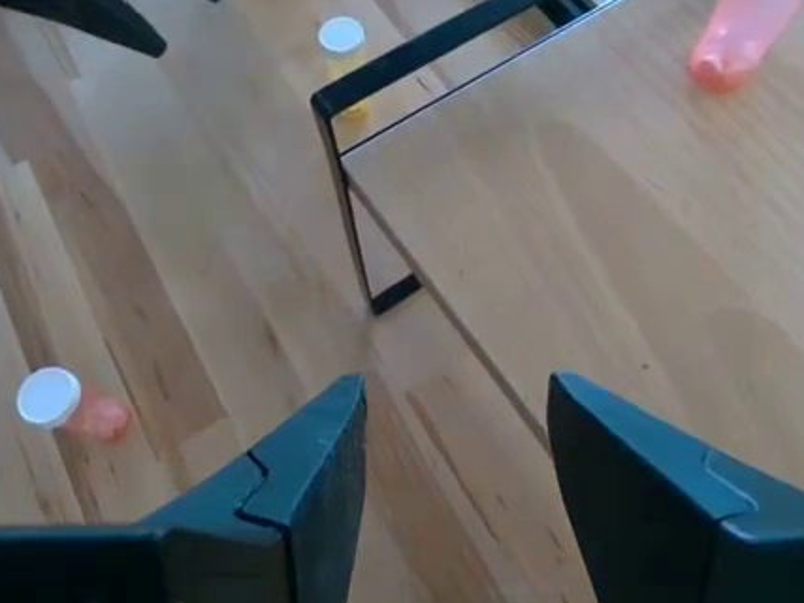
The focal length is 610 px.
> left shift needed to align gripper with the red-pink bottle at pixel 733,25? Answer yes or no.
no
> left shift needed to align gripper with the white cap at pixel 48,396? Answer yes or no.
yes
> As seen by the hand camera, should the hand move up or down to line up on the white cap at pixel 48,396?
down
> Operator here: in the gripper camera, should I jog up or down to aim at the red-pink bottle at pixel 733,25?
up
> How far does the TCP still need to travel forward to reach the level of the white cap at pixel 48,396, in centimeters?
14.8 centimetres
